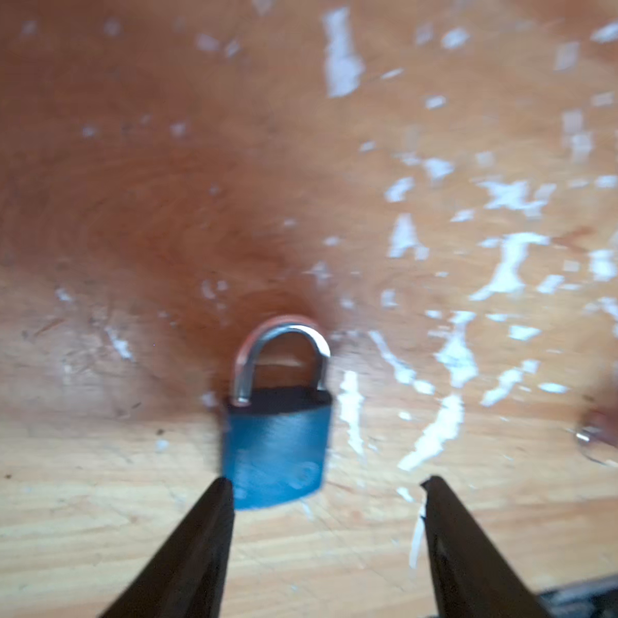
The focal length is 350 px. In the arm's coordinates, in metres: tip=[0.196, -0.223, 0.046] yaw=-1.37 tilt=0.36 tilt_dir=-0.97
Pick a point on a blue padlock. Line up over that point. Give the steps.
Blue padlock: pixel (278, 455)
Where the gripper would land: (300, 440)
Error right in the image ≈ -0.008 m
Error up in the image ≈ -0.004 m
Image right, in the arm's axes = (cos(yaw), sin(yaw)) = (cos(-1.37), sin(-1.37)) = (0.199, -0.980)
Image up, in the arm's axes = (-sin(yaw), cos(yaw)) = (0.980, 0.199)
Move = error right * image right + error up * image up = -0.008 * (0.199, -0.980) + (-0.004) * (0.980, 0.199) = (-0.006, 0.007) m
Goal = tip + move = (0.196, -0.223) + (-0.006, 0.007) = (0.190, -0.216) m
Length of the move = sqrt((-0.006)^2 + 0.007^2) = 0.009 m
Lined up before the move (within 0.02 m)? 0.009 < 0.02, so yes
